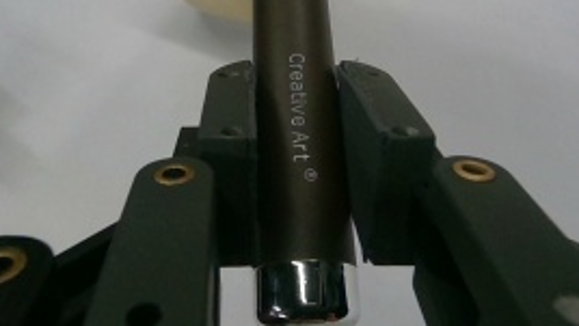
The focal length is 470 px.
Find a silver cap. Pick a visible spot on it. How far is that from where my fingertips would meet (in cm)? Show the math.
Where the fingertips would meet: pixel (299, 139), depth ≈ 11.2 cm
Silver cap: pixel (305, 288), depth ≈ 7.8 cm
Ahead = object depth − fingertip depth = 7.8 − 11.2 = -3.4 cm
Right of the fingertips ≈ -0.2 cm
Down from the fingertips ≈ 2.3 cm
Straight-line distance = √(ahead² + right² + down²) = √((-3.4)² + (-0.2)² + 2.3²) = 4.1 cm
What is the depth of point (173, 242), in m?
0.056
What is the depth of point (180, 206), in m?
0.062
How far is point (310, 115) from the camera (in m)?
0.089
